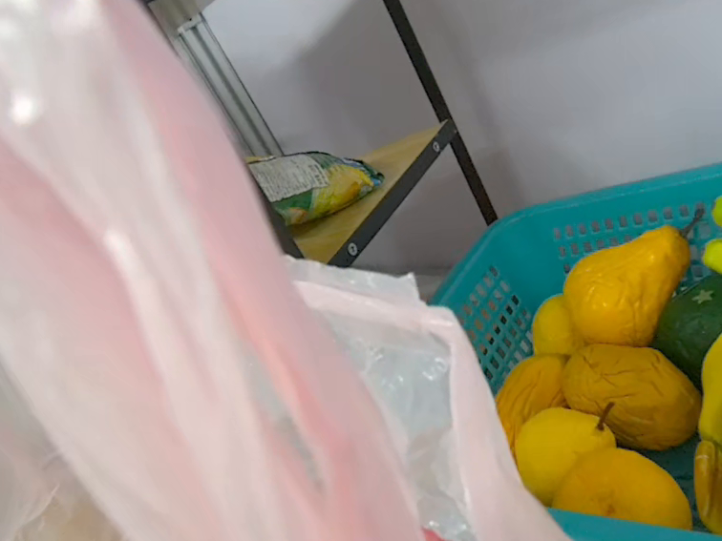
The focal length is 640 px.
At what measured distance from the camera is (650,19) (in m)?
0.43

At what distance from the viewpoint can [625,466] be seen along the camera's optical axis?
29.8 centimetres

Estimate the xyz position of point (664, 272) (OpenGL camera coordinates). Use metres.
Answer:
(0.190, -0.002, -0.385)

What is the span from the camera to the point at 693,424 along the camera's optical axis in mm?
342

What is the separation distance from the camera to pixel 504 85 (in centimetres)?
55.2

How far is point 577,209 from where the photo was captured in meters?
0.45

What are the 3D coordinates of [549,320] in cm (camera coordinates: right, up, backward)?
(13.5, -3.4, -44.5)

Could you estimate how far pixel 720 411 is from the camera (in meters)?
0.32

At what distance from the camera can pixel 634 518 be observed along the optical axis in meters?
0.28

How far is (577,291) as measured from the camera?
41.0 cm

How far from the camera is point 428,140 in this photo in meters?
0.50
